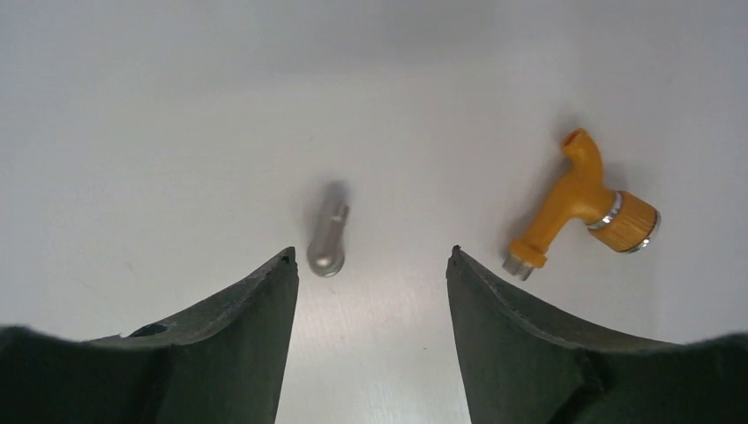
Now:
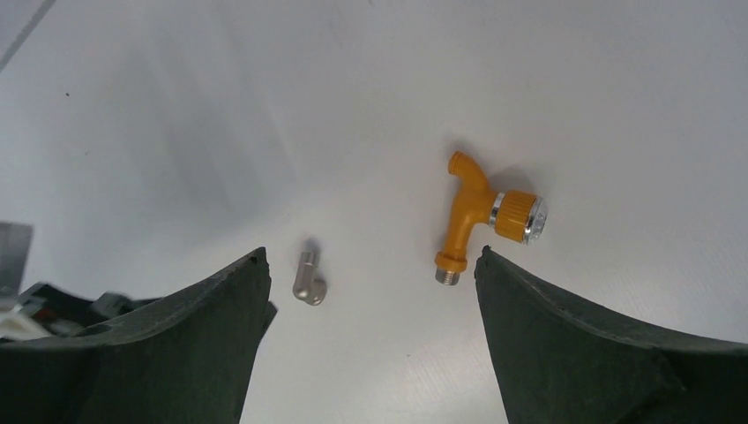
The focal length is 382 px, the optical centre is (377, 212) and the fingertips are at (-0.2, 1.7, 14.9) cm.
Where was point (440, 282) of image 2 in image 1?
[511, 274]
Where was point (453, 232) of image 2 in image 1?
[546, 221]
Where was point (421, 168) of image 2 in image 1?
[522, 132]
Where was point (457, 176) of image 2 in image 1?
[568, 155]
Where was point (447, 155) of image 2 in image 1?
[559, 128]
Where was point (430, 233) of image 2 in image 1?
[504, 213]
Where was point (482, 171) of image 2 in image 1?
[600, 160]
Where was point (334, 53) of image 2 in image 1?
out of view
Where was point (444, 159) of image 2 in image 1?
[553, 130]
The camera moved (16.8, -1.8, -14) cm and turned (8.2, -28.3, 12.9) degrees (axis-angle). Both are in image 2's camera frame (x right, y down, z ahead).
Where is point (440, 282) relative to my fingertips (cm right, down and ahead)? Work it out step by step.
In image 1: (511, 274)
Lens distortion: small
With the camera's turn undone = (511, 274) rotated by (-8.2, 28.3, -12.9) degrees = (833, 297)
Shift in x = 833 − 440 = 393 px
Pixels from centre = 833 − 377 = 456 px
Depth = (focal length × move right − pixels from centre × move ahead) / shift = (382 × 16.8 − 456 × (-14)) / 393 = (6417.6 − (-6384)) / 393 = 12801.6 / 393 = 32.6 cm
Right of the camera = (x − centre x) × depth / focal length = (440 − 377) × 32.6 / 382 = 5.4 cm
Down from the camera = (y − centre y) × depth / focal length = (282 − 212) × 32.6 / 382 = 6.0 cm
Offset = (right, down, depth) − fingertips = (5.4, 6.0, 32.6) − (-0.2, 1.7, 14.9) = (5.6, 4.3, 17.7) cm
Between the fingers? no
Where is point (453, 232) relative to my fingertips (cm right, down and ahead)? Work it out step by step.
In image 1: (546, 221)
Lens distortion: small
With the camera's turn undone = (546, 221) rotated by (-8.2, 28.3, -12.9) degrees = (874, 209)
Shift in x = 874 − 453 = 421 px
Pixels from centre = 874 − 377 = 497 px
Depth = (focal length × move right − pixels from centre × move ahead) / shift = (382 × 16.8 − 497 × (-14)) / 421 = (6417.6 − (-6958)) / 421 = 13375.6 / 421 = 31.8 cm
Right of the camera = (x − centre x) × depth / focal length = (453 − 377) × 31.8 / 382 = 6.3 cm
Down from the camera = (y − centre y) × depth / focal length = (232 − 212) × 31.8 / 382 = 1.7 cm
Offset = (right, down, depth) − fingertips = (6.3, 1.7, 31.8) − (-0.2, 1.7, 14.9) = (6.5, 0.0, 16.9) cm
Between the fingers? no
